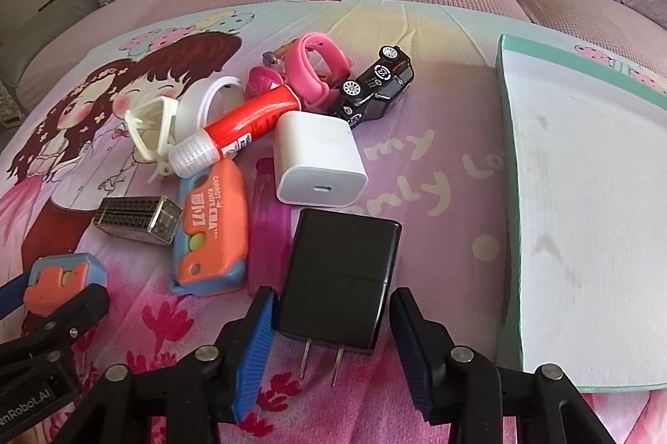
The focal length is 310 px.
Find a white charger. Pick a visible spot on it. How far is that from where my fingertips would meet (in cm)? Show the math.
Where the fingertips would meet: pixel (333, 299), depth ≈ 12.9 cm
White charger: pixel (318, 162), depth ≈ 13.8 cm
Ahead = object depth − fingertip depth = 13.8 − 12.9 = 0.9 cm
Right of the fingertips ≈ -0.7 cm
Down from the fingertips ≈ -5.9 cm
Distance = √(ahead² + right² + down²) = √(0.9² + (-0.7)² + (-5.9)²) = 6.0 cm
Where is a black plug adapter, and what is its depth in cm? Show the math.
Position in the image: (340, 267)
Edges: (285, 284), (383, 307)
Span in the image = √((383 − 285)² + (307 − 284)²) = 101 px
Actual span ≈ 3.9 cm
Depth = focal length × actual span / span in the image = 310 × 3.9 / 101 = 12.0 cm
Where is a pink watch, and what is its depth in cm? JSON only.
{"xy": [301, 76], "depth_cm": 16.9}
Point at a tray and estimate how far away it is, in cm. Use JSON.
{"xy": [585, 212], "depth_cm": 13.3}
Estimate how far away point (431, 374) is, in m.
0.07
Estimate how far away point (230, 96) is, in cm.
18.7
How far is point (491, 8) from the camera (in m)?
0.33
